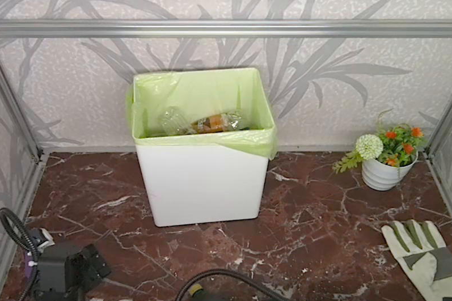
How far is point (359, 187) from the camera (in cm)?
115.5
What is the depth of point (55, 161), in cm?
122.2
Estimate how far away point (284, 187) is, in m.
1.159
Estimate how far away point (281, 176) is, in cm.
118.2
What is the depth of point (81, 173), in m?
1.192
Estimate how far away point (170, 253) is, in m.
1.023
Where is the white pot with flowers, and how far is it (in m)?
(383, 157), 1.047 m
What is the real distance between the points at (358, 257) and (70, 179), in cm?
79.7
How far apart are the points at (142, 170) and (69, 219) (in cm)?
31.8
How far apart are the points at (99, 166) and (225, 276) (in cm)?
70.4
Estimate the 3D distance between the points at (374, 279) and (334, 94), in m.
0.502
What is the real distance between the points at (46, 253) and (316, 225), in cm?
68.3
